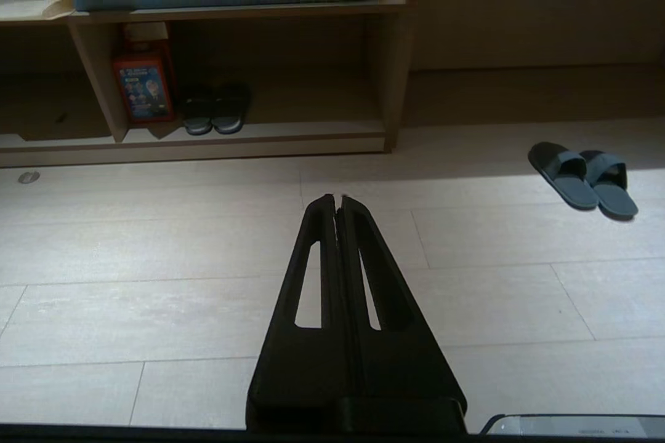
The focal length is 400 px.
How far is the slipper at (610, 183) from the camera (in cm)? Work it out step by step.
True size ≈ 9.3 cm
Edge pixels: (592, 189), (626, 179)
Apparent size = √((626 - 592)² + (189 - 179)²) = 35 px
Distance = focal length · true size / apparent size = 400 · 9.3 / 35 = 106.3 cm
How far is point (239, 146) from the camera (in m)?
1.199
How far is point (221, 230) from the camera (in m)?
1.026
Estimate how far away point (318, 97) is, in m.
1.324
